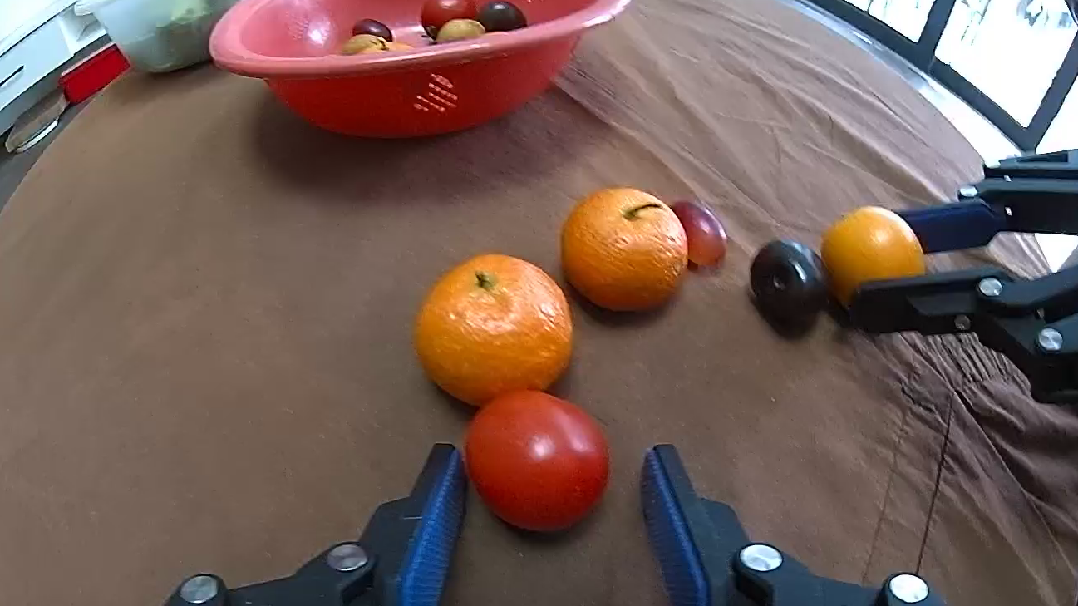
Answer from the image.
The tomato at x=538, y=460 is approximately 3.3 centimeters in width.
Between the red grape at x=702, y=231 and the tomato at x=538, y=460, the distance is 10.0 centimeters.
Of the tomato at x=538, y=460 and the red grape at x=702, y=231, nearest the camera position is the tomato.
